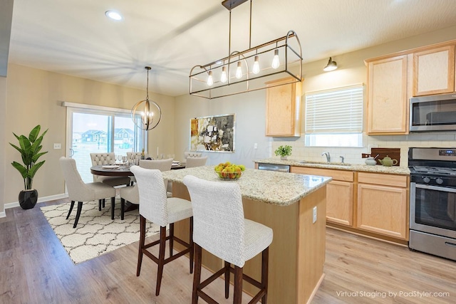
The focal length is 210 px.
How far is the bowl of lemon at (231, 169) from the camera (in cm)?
182.6
